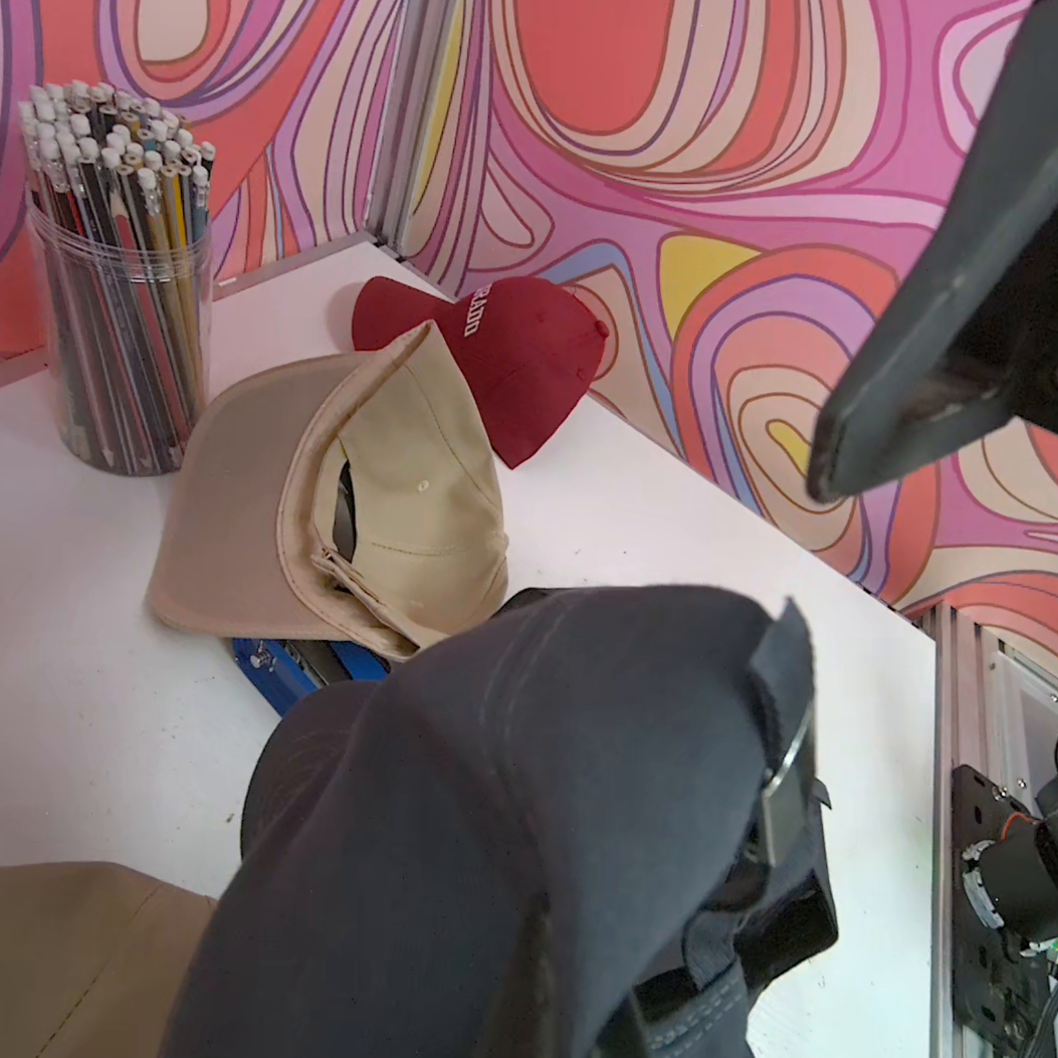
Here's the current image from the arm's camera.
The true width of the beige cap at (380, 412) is 223 millimetres.
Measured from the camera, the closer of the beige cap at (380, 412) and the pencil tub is the pencil tub.
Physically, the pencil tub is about 164 millimetres in length.
